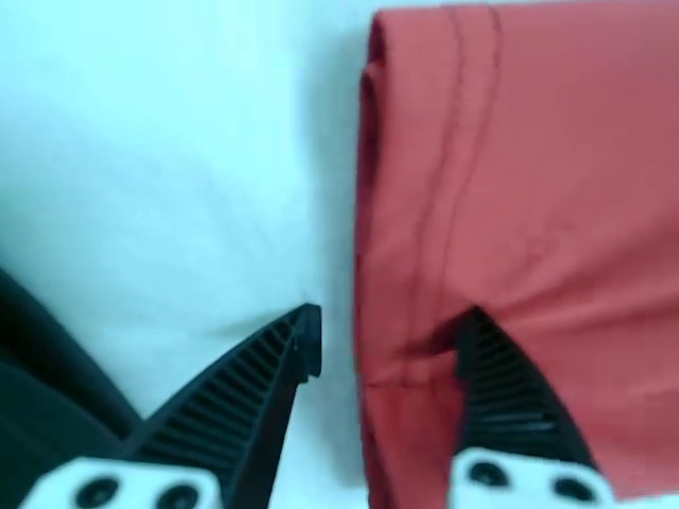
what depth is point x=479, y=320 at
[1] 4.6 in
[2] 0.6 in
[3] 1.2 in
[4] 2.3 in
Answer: 1
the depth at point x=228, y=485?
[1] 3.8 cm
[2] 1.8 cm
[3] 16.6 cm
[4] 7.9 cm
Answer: 4
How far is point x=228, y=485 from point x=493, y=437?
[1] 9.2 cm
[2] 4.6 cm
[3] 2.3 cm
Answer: 2
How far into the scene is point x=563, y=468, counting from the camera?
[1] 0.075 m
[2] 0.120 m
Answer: 1
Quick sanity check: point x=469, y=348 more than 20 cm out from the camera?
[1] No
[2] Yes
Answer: 1
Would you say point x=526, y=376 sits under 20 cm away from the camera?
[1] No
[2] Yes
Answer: 2
